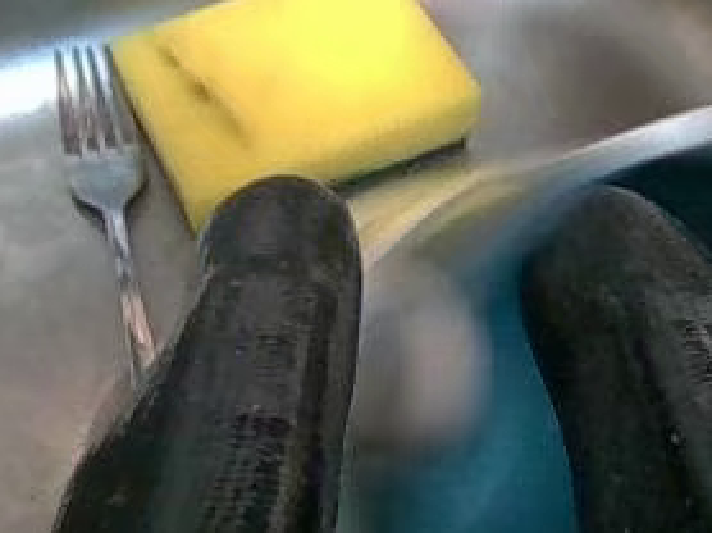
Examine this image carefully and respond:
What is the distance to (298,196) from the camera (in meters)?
0.093

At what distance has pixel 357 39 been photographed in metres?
0.297

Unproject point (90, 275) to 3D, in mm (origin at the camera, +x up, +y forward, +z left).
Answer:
(-2, 277, 71)

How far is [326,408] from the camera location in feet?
0.224

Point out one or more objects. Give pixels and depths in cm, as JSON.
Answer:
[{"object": "fork", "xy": [106, 160], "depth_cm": 29.1}]

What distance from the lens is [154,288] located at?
27.5 cm

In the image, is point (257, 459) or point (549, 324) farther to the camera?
point (549, 324)

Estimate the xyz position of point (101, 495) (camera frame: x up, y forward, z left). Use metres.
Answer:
(-0.013, 0.062, 0.015)

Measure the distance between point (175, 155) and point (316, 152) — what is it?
38 millimetres

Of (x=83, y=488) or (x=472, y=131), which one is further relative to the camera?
(x=472, y=131)

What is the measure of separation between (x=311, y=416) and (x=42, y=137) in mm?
248

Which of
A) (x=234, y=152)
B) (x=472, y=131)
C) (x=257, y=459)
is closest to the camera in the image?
(x=257, y=459)

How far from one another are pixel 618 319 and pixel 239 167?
205 mm

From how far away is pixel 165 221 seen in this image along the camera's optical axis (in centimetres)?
28.5

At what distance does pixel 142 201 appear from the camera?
28.8 cm

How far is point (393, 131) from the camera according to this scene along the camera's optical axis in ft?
0.940

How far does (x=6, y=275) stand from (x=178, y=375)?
0.223 meters

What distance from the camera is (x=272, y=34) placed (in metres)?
0.294
